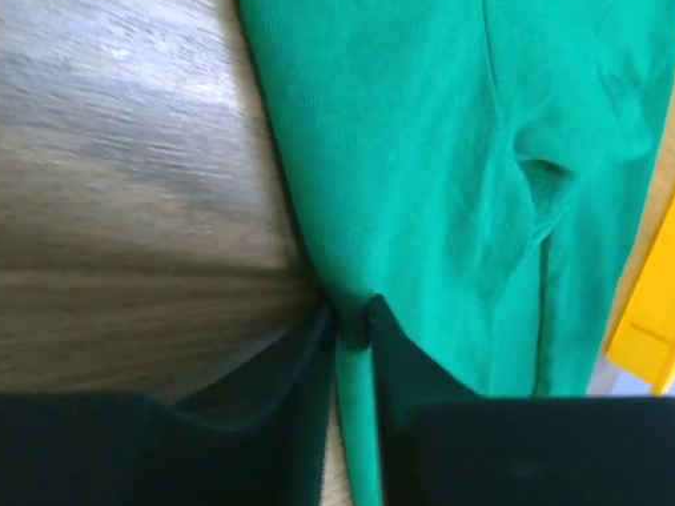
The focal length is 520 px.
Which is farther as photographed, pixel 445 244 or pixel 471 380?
pixel 471 380

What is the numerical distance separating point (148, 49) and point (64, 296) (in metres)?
0.045

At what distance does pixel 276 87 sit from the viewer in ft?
0.348

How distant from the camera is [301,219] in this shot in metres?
0.126

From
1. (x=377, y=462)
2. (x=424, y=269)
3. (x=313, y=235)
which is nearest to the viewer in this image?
(x=313, y=235)

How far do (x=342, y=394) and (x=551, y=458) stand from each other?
142mm

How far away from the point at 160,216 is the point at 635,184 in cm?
29.0

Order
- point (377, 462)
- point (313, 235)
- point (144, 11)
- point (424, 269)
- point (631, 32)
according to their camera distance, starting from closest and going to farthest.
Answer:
1. point (144, 11)
2. point (313, 235)
3. point (424, 269)
4. point (377, 462)
5. point (631, 32)

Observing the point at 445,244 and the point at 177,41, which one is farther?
the point at 445,244

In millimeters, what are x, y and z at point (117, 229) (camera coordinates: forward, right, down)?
(97, -40, -4)

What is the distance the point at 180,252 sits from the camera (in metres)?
0.108

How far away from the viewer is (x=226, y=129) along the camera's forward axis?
0.104 m

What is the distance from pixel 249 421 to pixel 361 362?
0.331 feet

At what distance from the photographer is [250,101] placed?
0.346 ft

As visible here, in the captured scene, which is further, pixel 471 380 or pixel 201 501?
pixel 471 380

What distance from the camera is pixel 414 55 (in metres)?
0.129

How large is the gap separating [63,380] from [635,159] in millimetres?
297

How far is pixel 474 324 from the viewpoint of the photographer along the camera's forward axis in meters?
0.217

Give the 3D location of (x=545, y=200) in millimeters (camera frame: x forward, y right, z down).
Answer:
(220, 90, -23)

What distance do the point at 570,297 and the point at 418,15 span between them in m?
0.228

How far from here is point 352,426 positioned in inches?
6.96

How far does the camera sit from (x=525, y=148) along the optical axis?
19.3 cm

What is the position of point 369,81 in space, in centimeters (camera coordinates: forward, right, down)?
(12.1, 0.8, -4.0)
